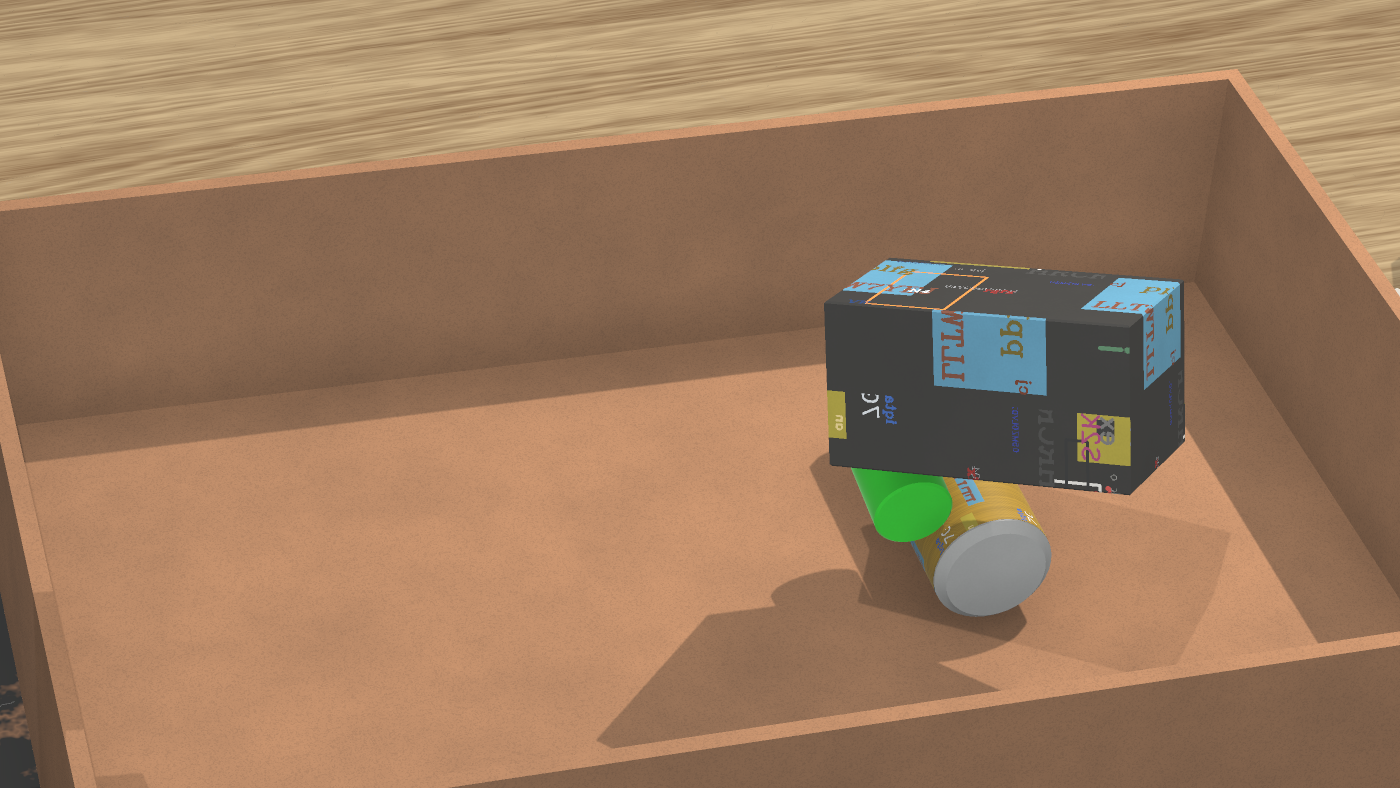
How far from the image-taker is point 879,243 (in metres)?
1.77

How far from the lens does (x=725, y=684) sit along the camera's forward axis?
5.201ft

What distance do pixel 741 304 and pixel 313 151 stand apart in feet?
5.68

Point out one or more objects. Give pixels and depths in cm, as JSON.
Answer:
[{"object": "box", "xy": [1006, 374], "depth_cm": 151.1}]

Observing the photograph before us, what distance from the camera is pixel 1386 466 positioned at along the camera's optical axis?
1652mm

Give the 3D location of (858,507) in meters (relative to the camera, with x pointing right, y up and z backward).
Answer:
(0.071, -0.051, -1.685)

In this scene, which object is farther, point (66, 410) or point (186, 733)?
point (66, 410)

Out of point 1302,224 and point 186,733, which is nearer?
point 186,733

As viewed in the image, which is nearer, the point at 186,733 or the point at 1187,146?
the point at 186,733

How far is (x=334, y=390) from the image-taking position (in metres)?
1.73

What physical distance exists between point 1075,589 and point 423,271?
327 millimetres

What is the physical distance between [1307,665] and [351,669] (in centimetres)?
40.2

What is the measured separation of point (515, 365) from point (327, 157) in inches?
67.82

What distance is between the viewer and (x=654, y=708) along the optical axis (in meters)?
1.57

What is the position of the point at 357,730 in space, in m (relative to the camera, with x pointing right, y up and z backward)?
(-0.141, -0.138, -1.550)

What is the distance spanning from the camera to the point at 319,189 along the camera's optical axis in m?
1.67

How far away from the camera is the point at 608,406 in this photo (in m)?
1.73

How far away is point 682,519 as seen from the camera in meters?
1.67
